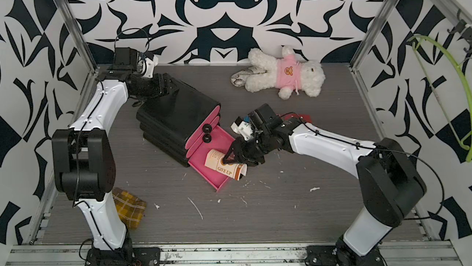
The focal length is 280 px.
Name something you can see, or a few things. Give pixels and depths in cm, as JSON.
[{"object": "aluminium front rail", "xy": [53, 261], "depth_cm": 76.9}, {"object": "white teddy bear pink shirt", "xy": [286, 74], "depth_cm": 108.8}]
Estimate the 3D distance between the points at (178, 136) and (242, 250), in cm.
36.8
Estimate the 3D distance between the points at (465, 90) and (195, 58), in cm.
91.0
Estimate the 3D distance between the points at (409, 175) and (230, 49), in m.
0.841
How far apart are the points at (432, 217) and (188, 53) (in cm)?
103.1
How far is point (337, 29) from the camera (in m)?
1.138
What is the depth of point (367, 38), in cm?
114.6
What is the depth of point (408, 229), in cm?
82.4
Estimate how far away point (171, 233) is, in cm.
81.0
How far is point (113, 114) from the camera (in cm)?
59.9
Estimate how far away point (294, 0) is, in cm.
104.5
